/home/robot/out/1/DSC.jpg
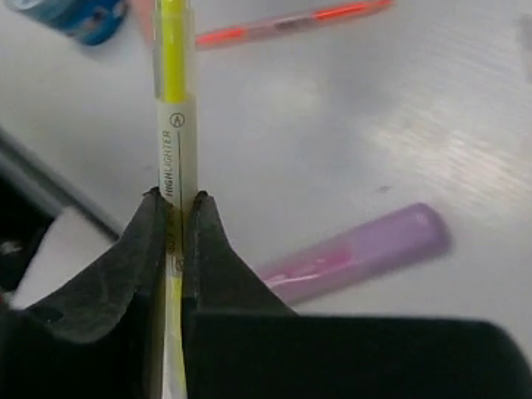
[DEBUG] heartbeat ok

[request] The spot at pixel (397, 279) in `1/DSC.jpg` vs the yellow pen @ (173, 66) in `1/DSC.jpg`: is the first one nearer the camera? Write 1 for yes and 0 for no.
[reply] 0
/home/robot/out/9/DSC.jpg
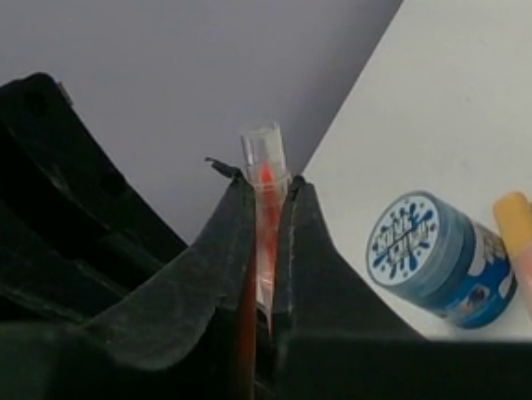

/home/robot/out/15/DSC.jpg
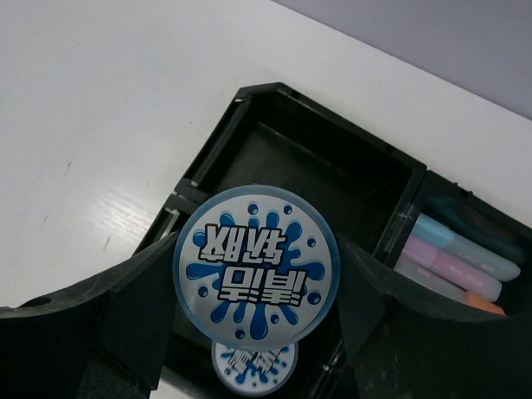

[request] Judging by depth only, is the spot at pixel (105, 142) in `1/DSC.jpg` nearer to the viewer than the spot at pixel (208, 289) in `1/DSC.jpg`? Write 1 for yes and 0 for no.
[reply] 0
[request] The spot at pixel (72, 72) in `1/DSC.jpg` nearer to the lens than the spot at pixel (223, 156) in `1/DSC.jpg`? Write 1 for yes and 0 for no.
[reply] 0
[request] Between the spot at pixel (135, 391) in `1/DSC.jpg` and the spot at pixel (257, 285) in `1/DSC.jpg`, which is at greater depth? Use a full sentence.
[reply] Between the spot at pixel (257, 285) in `1/DSC.jpg` and the spot at pixel (135, 391) in `1/DSC.jpg`, the one that lies farther from the camera is the spot at pixel (257, 285) in `1/DSC.jpg`.
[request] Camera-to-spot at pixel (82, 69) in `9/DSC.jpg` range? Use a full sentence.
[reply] The spot at pixel (82, 69) in `9/DSC.jpg` is at a depth of 66.1 cm.
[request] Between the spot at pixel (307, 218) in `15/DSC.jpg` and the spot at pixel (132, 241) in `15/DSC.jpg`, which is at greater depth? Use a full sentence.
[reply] Of the spot at pixel (307, 218) in `15/DSC.jpg` and the spot at pixel (132, 241) in `15/DSC.jpg`, the one farther from the camera is the spot at pixel (132, 241) in `15/DSC.jpg`.
